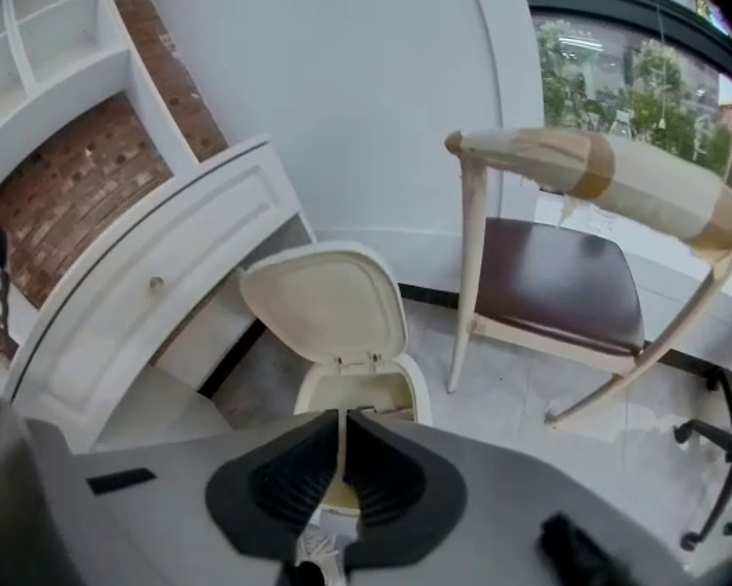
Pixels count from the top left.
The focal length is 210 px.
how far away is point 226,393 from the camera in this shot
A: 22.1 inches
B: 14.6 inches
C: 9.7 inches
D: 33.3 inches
D
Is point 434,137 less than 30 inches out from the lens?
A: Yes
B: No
A
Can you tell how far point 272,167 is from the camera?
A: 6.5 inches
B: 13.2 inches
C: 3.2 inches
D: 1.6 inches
B
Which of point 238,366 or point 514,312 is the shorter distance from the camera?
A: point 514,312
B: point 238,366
A
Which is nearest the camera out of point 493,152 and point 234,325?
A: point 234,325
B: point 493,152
B
